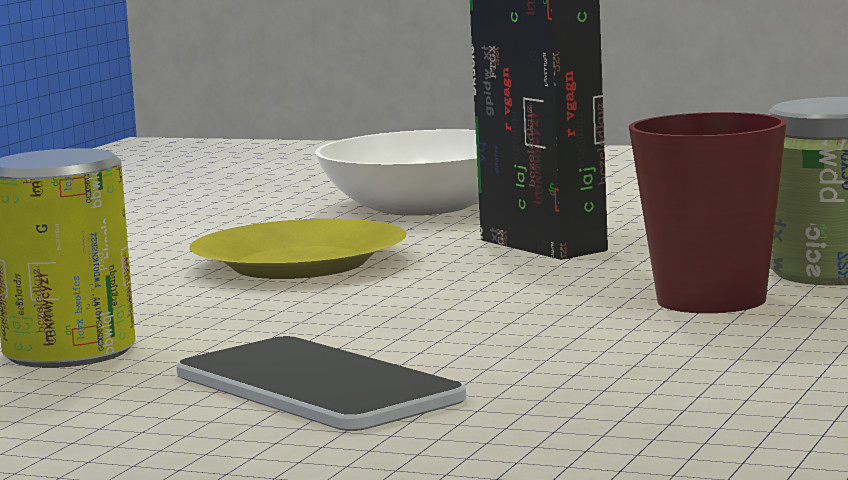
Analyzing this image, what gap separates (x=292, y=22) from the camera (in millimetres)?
4936

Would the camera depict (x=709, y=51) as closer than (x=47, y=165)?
No

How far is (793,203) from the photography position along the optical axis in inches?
49.34

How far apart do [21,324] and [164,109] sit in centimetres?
407.8

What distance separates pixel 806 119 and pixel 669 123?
0.08 m

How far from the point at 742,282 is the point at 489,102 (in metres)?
0.27

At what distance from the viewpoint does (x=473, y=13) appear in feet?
4.61

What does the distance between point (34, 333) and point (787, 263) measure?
44.2 centimetres

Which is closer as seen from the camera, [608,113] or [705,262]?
[705,262]

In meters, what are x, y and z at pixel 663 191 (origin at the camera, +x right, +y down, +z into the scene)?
(0.134, -0.027, 1.194)

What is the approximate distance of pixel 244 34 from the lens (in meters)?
5.02

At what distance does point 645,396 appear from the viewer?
1045 millimetres

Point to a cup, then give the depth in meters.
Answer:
(709, 206), 1.184 meters

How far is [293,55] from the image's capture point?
4953 mm

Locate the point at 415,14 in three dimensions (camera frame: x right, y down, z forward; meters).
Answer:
(-0.019, -0.503, 4.749)

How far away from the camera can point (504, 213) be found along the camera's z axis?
140.9cm

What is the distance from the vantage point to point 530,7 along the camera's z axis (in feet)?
4.43

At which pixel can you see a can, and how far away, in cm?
[64, 259], 114.4 cm

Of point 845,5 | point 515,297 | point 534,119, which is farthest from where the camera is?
point 845,5
